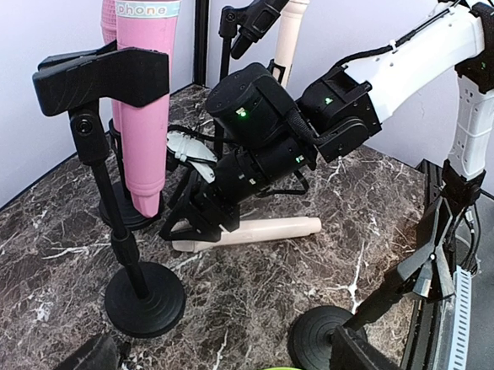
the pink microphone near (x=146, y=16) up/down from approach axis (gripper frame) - up 0.120 m
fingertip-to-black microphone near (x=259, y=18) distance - 0.375 m
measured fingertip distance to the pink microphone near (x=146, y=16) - 0.154 m
